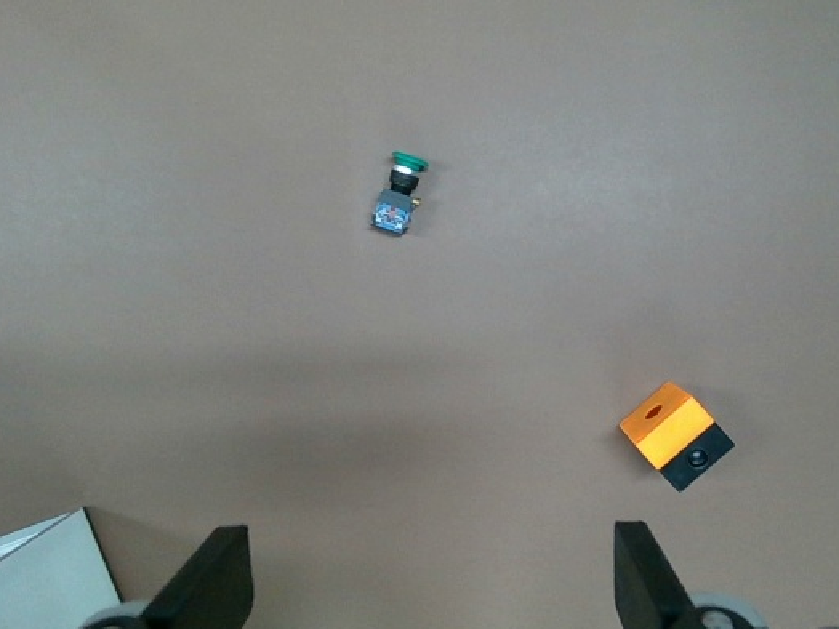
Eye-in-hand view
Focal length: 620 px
Looking at the picture, what's the actual width of the orange block (mm)?
The orange block: about 71 mm.
distance from camera to the orange block (mm)?
Depth: 588 mm.
